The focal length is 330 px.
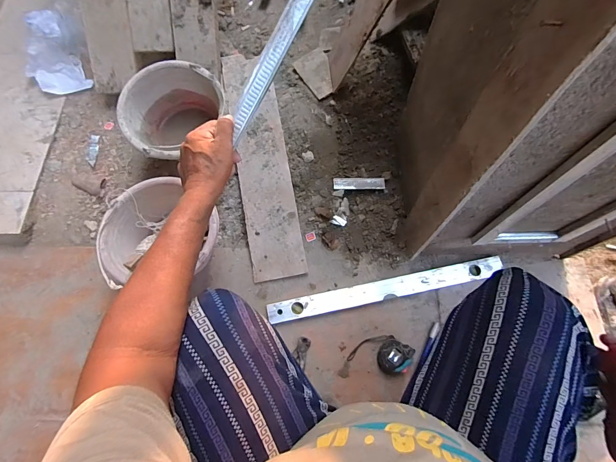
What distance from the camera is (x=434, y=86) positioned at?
0.62 metres

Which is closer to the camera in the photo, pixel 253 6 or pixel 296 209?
pixel 296 209

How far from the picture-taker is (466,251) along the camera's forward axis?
83.5 centimetres

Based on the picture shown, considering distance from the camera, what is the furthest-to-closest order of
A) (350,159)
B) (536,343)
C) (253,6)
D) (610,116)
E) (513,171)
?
(253,6) → (350,159) → (513,171) → (536,343) → (610,116)

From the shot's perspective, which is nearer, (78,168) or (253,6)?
(78,168)

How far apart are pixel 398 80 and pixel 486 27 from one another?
534 mm

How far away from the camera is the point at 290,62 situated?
38.57 inches

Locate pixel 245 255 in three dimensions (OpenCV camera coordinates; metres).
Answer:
(-0.162, 0.064, 0.850)

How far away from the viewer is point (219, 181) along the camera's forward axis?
1.559 ft

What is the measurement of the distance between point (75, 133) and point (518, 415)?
1.19m

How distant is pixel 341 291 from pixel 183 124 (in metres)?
0.63

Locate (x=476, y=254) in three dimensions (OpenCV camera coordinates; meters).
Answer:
(0.435, 0.062, 0.845)

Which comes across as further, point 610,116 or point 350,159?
point 350,159

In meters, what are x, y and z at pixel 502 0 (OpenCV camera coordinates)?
(0.239, -0.283, 0.403)

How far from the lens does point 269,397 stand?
407mm

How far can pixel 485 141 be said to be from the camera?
0.44m

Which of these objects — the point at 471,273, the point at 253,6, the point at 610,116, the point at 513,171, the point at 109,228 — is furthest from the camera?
the point at 253,6

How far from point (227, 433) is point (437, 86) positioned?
0.64 meters

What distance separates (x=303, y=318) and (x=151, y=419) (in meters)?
0.53

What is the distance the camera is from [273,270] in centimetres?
82.0

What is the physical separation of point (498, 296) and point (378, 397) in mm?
416

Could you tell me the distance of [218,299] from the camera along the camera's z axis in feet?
1.39

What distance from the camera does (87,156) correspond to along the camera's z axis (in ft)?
3.03
